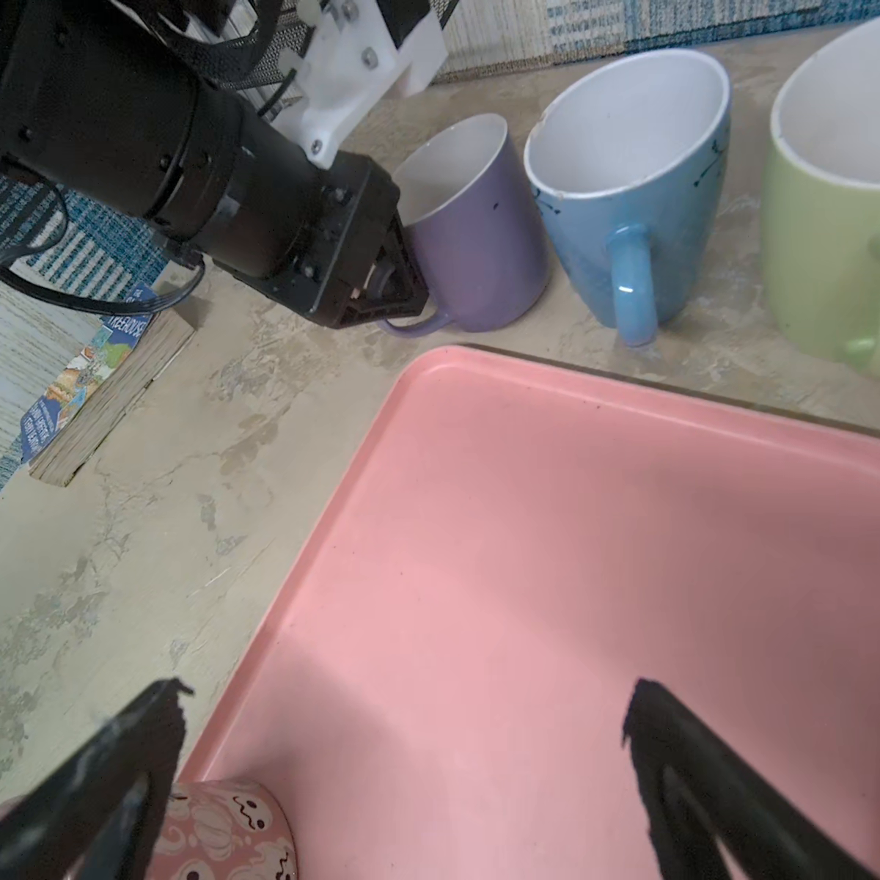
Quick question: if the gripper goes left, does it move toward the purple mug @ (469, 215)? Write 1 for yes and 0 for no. 0
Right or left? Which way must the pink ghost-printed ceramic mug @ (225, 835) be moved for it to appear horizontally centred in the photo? right
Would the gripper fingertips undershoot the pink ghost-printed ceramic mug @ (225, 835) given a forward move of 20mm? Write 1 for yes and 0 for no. 1
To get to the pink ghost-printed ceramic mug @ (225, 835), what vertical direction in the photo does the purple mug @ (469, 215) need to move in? down
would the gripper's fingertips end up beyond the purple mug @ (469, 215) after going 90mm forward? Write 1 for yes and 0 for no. 0
